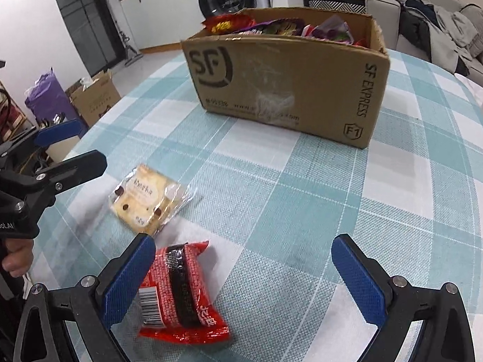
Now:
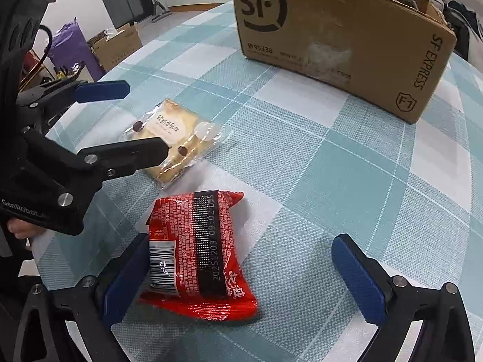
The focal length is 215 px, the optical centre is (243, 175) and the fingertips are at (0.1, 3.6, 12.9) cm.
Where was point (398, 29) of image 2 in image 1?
[333, 67]
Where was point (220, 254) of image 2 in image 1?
[191, 294]
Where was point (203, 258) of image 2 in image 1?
[179, 298]
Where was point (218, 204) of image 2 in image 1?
[185, 255]
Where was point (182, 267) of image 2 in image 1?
[164, 305]
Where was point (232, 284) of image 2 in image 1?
[205, 315]
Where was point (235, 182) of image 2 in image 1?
[203, 232]
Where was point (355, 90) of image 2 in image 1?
[305, 128]
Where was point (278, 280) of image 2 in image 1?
[246, 309]
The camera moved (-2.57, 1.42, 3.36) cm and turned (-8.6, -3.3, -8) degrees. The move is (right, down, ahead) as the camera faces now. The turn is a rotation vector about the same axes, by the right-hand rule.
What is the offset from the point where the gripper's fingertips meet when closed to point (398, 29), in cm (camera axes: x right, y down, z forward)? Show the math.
In image 1: (333, 67)
Lens distortion: too large to triangulate
Estimated depth: about 11.5 cm
Right of the camera: about 13.5 cm
Down from the camera: about -12.7 cm
Offset = (right, down, depth) - fingertips = (13.5, -12.7, 11.5) - (0.1, 3.6, 12.9) = (13.4, -16.3, -1.4) cm
Between the fingers? no
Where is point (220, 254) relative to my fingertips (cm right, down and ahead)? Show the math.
In image 1: (191, 294)
Lens distortion: too large to triangulate
Estimated depth: about 11.9 cm
Right of the camera: about -1.3 cm
Down from the camera: about 4.6 cm
Offset = (right, down, depth) - fingertips = (-1.3, 4.6, 11.9) - (0.1, 3.6, 12.9) = (-1.4, 1.0, -1.0) cm
Between the fingers? yes
